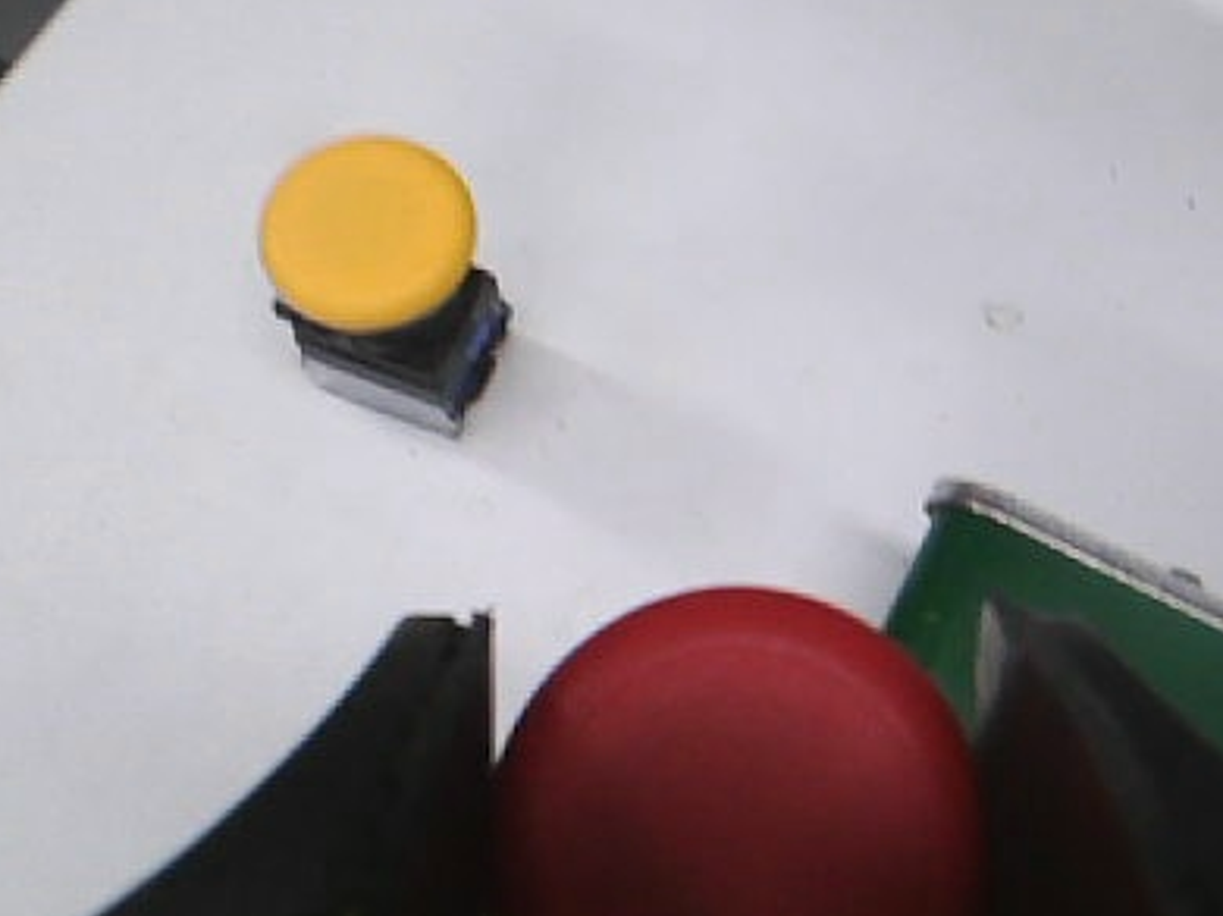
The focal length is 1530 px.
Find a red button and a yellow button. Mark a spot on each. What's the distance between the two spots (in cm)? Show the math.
Red button: at (738, 892), depth ~ 10.7 cm
Yellow button: at (368, 224), depth ~ 27.3 cm
Gap across the image ~ 9.0 cm
Depth gap = 27.3 - 10.7 = 16.6 cm
Distance = sqrt(gap across the image**2 + depth gap**2) = sqrt(9.0**2 + 16.6**2) = 18.9 cm
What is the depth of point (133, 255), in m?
0.35
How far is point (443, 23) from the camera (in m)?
0.37
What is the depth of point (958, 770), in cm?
11.4
